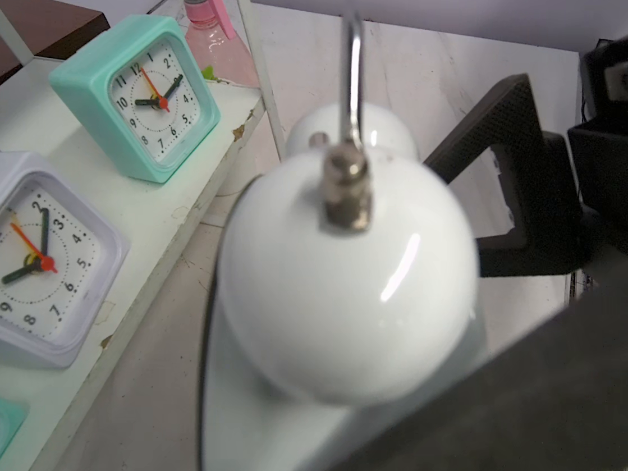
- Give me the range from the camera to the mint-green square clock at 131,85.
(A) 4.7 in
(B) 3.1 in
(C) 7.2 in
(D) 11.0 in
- (C)
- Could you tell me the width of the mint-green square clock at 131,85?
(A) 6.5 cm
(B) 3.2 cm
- (A)
